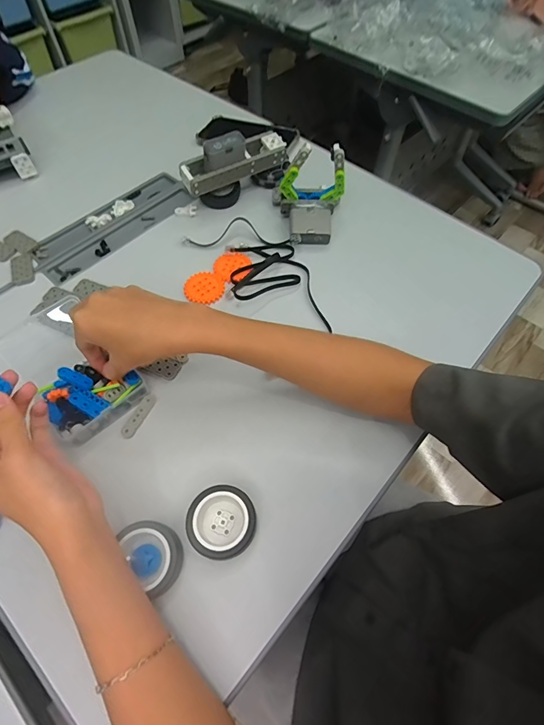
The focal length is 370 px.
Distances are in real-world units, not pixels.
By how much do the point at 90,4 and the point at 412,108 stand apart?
68.83 inches

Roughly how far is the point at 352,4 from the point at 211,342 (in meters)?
0.942

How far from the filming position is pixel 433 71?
2.452 ft

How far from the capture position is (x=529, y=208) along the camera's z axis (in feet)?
4.733

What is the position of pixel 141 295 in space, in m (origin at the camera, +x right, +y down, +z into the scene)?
(-0.117, -0.060, 0.331)

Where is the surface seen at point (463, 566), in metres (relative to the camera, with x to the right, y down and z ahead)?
(0.171, 0.182, 0.326)

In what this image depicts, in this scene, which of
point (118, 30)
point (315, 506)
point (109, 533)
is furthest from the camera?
point (118, 30)

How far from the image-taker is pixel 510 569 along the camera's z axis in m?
0.284

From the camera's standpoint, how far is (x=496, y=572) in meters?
0.295

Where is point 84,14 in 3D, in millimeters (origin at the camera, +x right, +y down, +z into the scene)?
(-845, -1558, 1689)

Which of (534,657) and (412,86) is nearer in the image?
(534,657)

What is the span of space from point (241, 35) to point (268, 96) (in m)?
0.199

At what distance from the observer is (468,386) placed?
0.302 m

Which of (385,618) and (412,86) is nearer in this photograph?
(385,618)

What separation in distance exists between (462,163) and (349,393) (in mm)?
1371

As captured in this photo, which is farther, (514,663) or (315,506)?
(315,506)

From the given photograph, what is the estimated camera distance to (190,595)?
31.2 cm

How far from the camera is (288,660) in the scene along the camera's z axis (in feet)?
1.302

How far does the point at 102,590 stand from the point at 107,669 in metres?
0.046

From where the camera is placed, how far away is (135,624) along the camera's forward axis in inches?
9.92

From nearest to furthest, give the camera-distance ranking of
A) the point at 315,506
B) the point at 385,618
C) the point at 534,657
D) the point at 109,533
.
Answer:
the point at 534,657 → the point at 109,533 → the point at 315,506 → the point at 385,618

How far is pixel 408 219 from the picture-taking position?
1.979ft

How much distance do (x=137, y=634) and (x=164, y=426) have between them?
182 mm
